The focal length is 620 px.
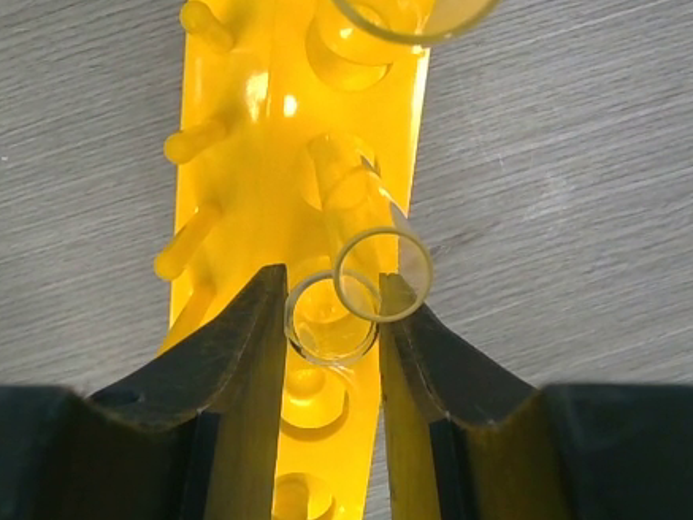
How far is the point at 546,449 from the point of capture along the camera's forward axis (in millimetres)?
39

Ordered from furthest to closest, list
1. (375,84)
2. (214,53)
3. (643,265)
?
(643,265) > (214,53) > (375,84)

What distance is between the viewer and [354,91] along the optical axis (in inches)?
6.31

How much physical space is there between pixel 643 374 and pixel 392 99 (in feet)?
0.618

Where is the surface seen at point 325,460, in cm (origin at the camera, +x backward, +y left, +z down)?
(-17.6, 0.6, 5.5)

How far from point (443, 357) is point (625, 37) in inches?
7.65

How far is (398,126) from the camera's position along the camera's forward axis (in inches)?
6.47

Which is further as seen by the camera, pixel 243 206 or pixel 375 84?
pixel 243 206

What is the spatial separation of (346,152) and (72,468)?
0.126 m

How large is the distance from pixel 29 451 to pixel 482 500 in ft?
0.118

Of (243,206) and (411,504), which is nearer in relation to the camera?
(411,504)

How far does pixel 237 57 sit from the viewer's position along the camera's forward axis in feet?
0.696

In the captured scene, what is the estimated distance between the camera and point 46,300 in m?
0.254

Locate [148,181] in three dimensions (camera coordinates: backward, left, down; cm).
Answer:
(-24.1, 7.8, -3.1)

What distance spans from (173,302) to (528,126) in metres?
0.155

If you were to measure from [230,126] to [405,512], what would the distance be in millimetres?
161

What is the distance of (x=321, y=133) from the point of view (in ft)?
0.539

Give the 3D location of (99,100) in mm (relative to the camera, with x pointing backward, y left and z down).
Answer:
(-232, 94, -61)

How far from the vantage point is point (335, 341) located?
15.2cm

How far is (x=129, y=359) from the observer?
0.263m

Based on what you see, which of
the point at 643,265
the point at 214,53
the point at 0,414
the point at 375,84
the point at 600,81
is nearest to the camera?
the point at 0,414

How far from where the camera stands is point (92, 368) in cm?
26.3
